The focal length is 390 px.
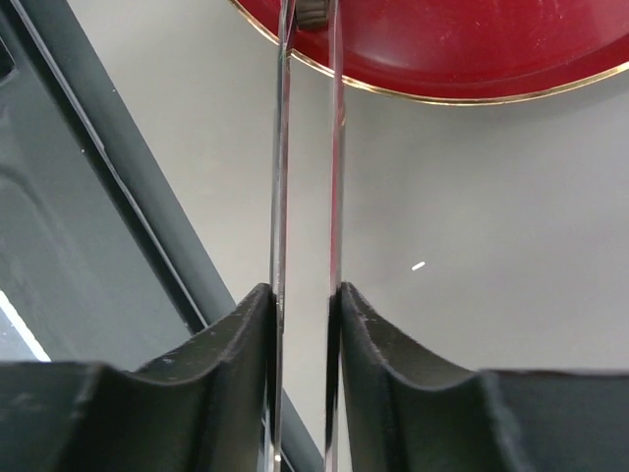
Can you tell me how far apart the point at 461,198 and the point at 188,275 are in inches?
7.18

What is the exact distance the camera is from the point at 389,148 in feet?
0.689

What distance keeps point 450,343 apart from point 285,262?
0.115 metres

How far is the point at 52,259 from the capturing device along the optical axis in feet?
0.869

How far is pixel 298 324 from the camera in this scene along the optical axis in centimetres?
25.2

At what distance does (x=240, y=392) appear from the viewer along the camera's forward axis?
0.239ft

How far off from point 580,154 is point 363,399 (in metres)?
0.190

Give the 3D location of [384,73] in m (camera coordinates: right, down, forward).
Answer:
(0.035, -0.082, 0.189)

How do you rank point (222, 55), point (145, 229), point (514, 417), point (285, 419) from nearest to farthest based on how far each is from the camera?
point (514, 417)
point (222, 55)
point (145, 229)
point (285, 419)

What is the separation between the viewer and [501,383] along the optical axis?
3.3 centimetres

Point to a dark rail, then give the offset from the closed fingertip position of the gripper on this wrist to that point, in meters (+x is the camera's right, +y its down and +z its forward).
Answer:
(118, 196), offset (-0.124, -0.048, 0.100)

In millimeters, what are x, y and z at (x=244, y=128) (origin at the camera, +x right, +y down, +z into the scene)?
(-40, -63, 219)

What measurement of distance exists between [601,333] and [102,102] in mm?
329

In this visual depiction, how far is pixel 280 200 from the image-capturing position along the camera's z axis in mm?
227

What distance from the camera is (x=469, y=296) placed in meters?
0.228

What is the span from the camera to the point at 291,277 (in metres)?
0.242

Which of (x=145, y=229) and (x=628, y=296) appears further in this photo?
(x=145, y=229)
